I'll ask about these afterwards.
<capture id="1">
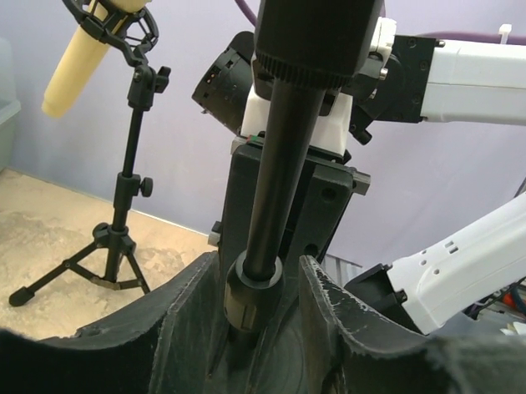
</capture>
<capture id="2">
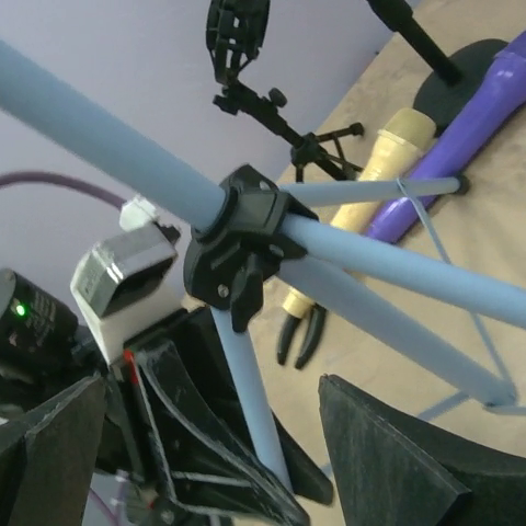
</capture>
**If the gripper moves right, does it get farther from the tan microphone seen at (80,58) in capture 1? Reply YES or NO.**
YES

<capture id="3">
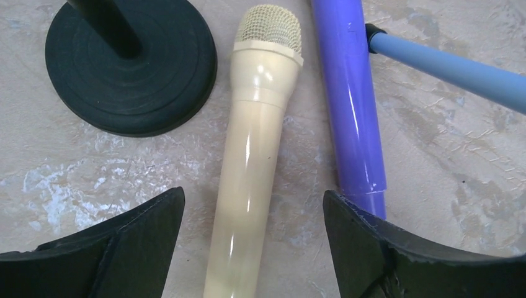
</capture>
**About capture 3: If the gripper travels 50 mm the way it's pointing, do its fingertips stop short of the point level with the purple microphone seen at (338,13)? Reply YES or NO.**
YES

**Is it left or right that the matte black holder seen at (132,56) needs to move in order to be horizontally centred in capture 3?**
right

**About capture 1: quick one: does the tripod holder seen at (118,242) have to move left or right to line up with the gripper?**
right

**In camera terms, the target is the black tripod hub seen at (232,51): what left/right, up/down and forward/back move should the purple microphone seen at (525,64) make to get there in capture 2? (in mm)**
left 246 mm, then up 20 mm, then forward 23 mm

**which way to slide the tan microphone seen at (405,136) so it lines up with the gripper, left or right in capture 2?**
left

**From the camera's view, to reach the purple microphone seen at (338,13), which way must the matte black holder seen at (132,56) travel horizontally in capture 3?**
right

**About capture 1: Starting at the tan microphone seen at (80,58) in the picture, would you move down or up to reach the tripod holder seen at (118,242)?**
down

